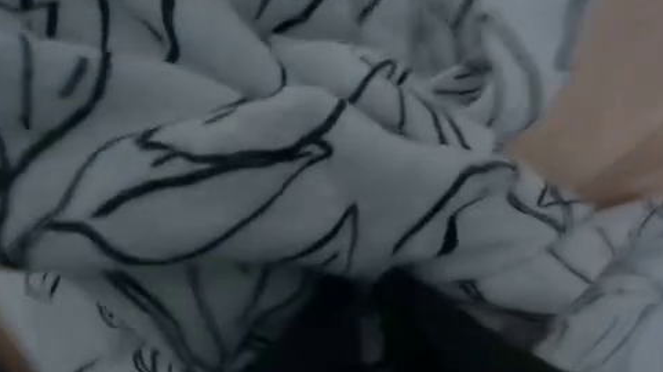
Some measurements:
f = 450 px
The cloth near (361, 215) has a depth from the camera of 8.8 centimeters.
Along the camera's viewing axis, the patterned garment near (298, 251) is 8.8 centimeters out.
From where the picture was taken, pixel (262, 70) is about 8.8 centimeters away.
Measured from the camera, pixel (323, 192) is 8.6 centimeters away.
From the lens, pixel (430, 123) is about 9.1 centimeters away.
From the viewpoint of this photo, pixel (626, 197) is 10.3 centimeters away.
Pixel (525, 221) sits 9.2 centimeters from the camera.
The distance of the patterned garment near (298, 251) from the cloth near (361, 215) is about 1.4 centimeters.
